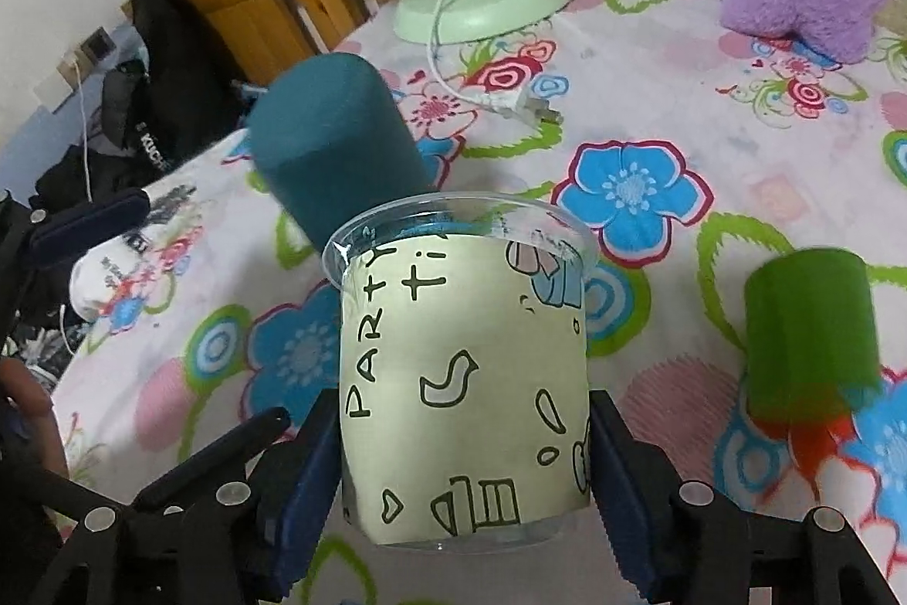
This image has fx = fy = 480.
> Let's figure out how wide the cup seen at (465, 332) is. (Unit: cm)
5.4 cm.
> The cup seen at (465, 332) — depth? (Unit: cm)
9.2 cm.
